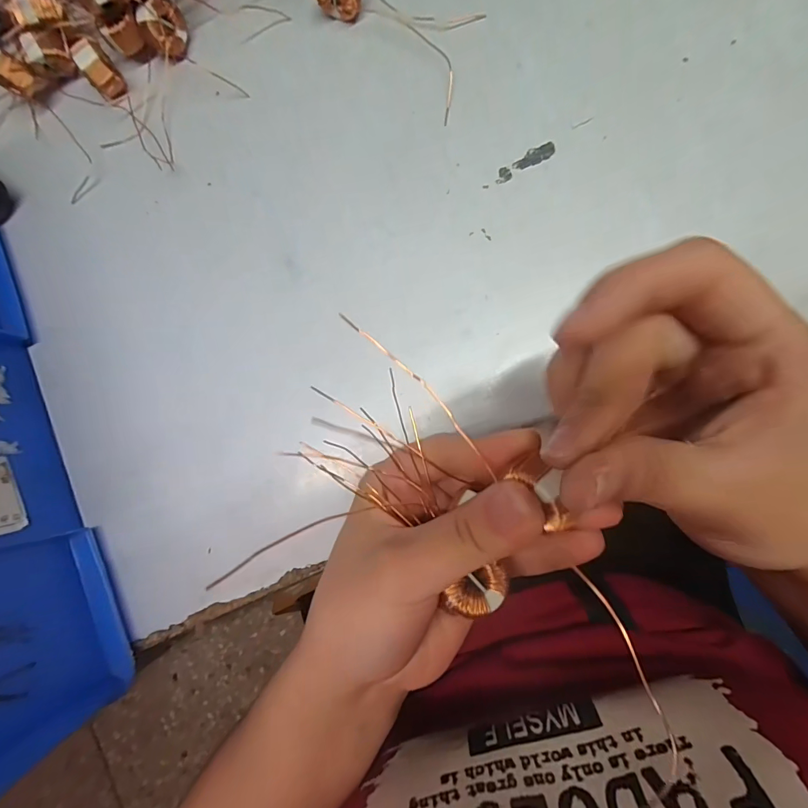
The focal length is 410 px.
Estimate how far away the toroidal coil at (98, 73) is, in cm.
23.0
